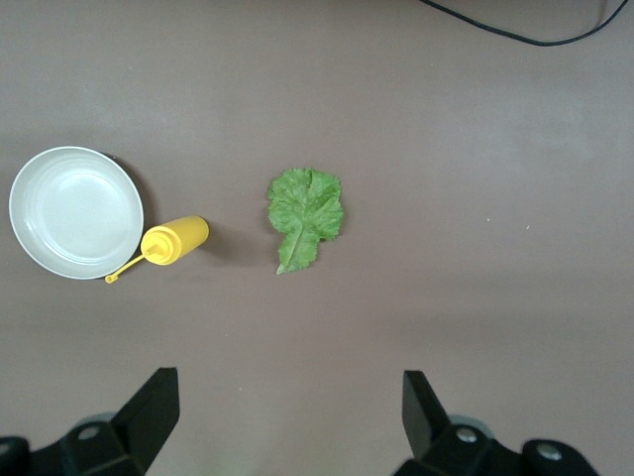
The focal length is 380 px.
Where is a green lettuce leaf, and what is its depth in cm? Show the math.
Location: (304, 207)
Edge pixels: (301, 169), (310, 262)
Apparent size = √((310 - 301)² + (262 - 169)²) = 93 px
Actual size ≈ 14.1 cm
Distance from the camera = focal length × actual size / apparent size = 380 × 14.1 / 93 = 57.6 cm
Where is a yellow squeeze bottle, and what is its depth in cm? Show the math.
Location: (170, 240)
Edge pixels: (149, 230), (161, 265)
Apparent size = √((161 - 149)² + (265 - 230)²) = 37 px
Actual size ≈ 4.3 cm
Distance from the camera = focal length × actual size / apparent size = 380 × 4.3 / 37 = 44.2 cm
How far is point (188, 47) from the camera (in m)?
0.55
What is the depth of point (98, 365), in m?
0.63
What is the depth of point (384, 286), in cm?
61.1
